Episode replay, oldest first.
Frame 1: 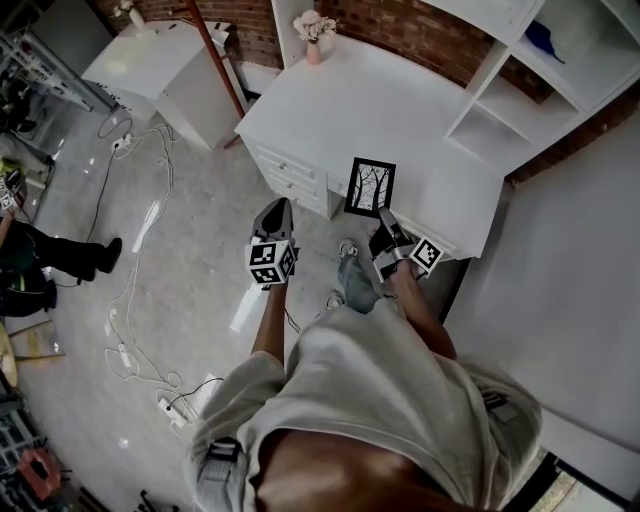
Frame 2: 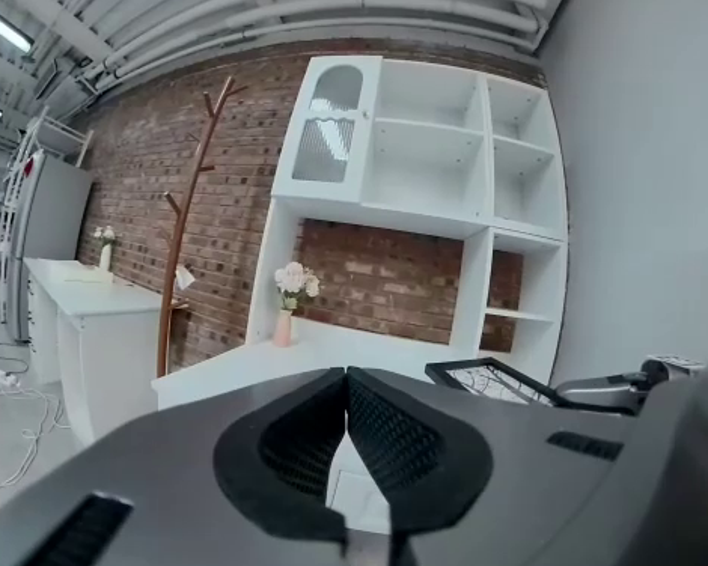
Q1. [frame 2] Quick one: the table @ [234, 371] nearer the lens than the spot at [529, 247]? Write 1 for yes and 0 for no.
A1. 1

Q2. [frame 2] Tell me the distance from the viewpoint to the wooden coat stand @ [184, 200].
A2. It's 60.9 centimeters away.

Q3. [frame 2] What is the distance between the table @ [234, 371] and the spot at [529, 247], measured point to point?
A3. Roughly 97.9 centimeters in a straight line.

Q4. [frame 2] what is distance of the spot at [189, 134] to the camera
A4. Somewhere near 103.8 centimeters.

